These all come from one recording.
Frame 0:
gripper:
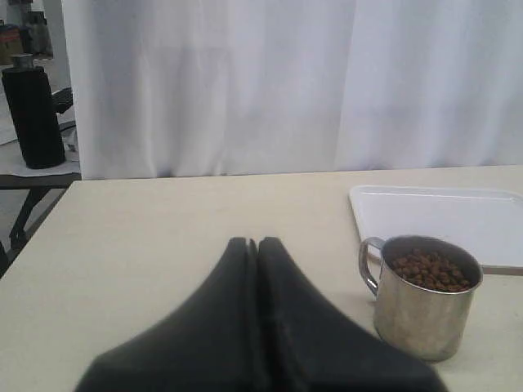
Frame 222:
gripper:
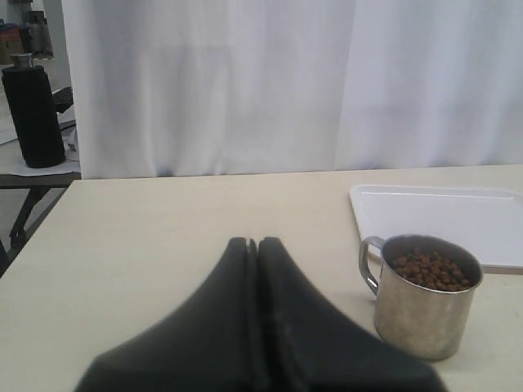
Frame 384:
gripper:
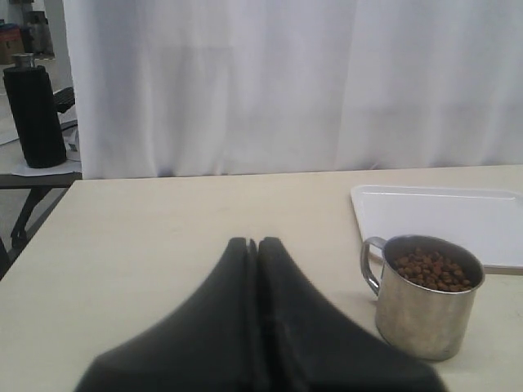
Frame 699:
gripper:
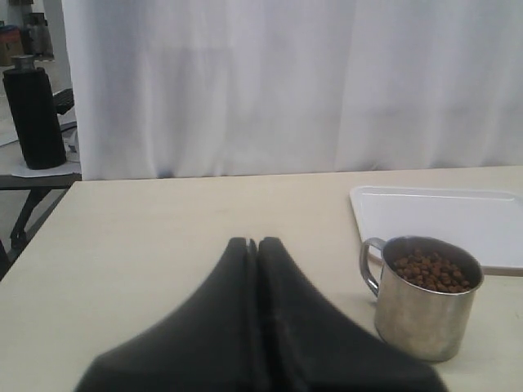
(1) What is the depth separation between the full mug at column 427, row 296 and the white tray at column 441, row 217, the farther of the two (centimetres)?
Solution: The white tray at column 441, row 217 sits deeper in the scene than the full mug at column 427, row 296, by 25.4 cm.
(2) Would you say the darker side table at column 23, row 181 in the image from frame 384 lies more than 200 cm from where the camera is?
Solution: no
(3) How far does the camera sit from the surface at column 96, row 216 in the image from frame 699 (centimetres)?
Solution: From the lens, the surface at column 96, row 216 in the image from frame 699 is about 58.0 cm away.
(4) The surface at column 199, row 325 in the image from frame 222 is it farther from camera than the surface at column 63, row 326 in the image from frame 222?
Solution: no
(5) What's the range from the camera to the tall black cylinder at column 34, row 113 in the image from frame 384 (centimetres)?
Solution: The depth of the tall black cylinder at column 34, row 113 in the image from frame 384 is 70.8 cm.
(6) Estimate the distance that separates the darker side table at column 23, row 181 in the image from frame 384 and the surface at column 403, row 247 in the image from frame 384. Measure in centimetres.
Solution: From the darker side table at column 23, row 181 in the image from frame 384 to the surface at column 403, row 247 in the image from frame 384 it is 64.8 cm.
